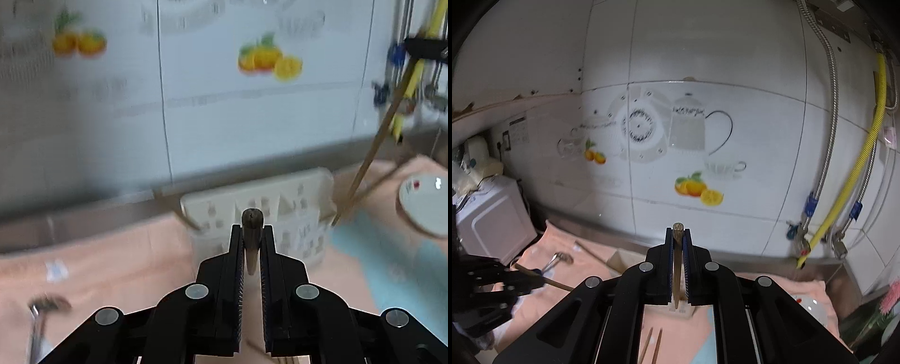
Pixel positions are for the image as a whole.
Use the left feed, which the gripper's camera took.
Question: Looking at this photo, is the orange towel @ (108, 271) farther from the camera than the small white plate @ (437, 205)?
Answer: No

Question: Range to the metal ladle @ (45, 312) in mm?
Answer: 330 mm

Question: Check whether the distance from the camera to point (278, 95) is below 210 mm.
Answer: No

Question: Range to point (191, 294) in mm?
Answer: 83 mm

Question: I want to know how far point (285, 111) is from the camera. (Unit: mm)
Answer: 418 mm

